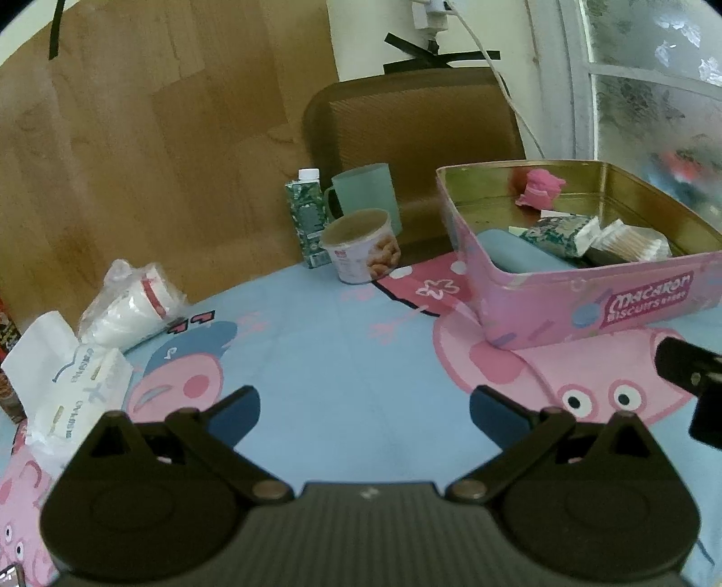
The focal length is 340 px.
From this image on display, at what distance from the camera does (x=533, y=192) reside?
41.6cm

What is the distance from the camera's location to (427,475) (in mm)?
183

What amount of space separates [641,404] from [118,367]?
0.489m

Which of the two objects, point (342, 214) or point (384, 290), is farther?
point (342, 214)

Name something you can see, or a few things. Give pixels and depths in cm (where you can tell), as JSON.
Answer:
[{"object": "white tissue pack", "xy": [72, 384]}, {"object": "blue cartoon tablecloth", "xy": [343, 361], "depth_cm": 28.0}, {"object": "snack tub", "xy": [362, 246], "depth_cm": 35.3}, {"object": "pink biscuit tin", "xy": [600, 307], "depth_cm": 21.8}, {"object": "teal mug", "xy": [368, 194], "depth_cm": 42.8}, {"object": "green carton", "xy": [308, 217], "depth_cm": 42.2}]

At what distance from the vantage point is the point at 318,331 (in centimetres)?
32.2

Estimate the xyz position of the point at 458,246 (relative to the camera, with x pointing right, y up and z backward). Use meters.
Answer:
(0.094, 0.065, -0.344)

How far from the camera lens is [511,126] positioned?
1.619 ft

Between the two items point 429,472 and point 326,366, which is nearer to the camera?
point 429,472

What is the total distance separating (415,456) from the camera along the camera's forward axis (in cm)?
19.5

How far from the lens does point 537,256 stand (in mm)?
278

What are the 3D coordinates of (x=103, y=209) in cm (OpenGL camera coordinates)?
(-39.9, 14.8, -36.8)

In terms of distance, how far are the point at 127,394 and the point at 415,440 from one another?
31.2 cm

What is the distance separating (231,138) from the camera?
39.5 centimetres

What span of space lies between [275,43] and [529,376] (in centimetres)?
48.9

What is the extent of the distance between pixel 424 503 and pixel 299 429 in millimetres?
193

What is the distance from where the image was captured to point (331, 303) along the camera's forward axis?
14.17 inches

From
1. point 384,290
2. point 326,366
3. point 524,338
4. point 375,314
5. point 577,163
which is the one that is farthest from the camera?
point 577,163
